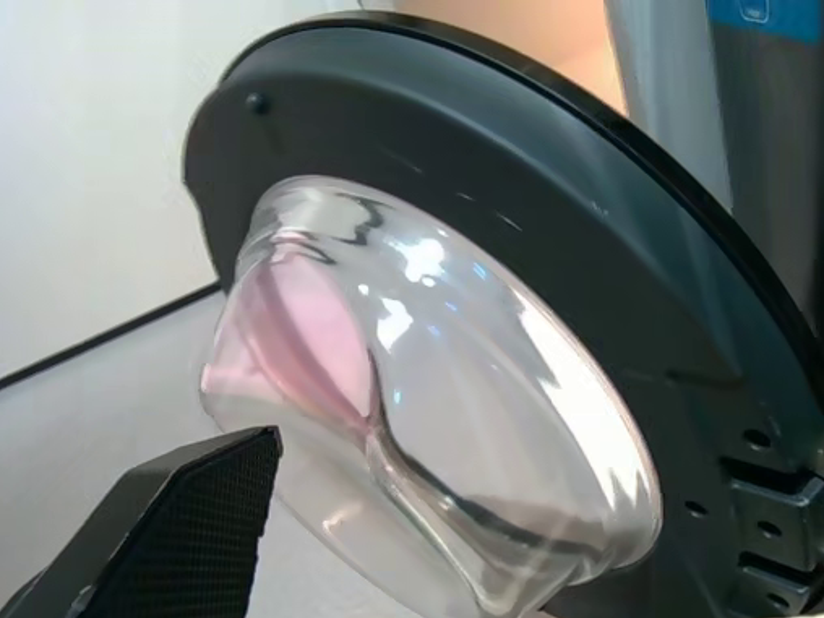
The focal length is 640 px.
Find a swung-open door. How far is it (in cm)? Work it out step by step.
Position in the image: (469, 373)
Opposite edges: (488, 44), (535, 605)
Apparent size = √((535 - 488)² + (605 - 44)²) = 563 px
Real size ≈ 25.2 cm
Distance from the camera = focal length × real size / apparent size = 640 × 25.2 / 563 = 28.6 cm
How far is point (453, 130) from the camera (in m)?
0.228
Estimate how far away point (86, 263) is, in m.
1.681
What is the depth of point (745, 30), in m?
0.201
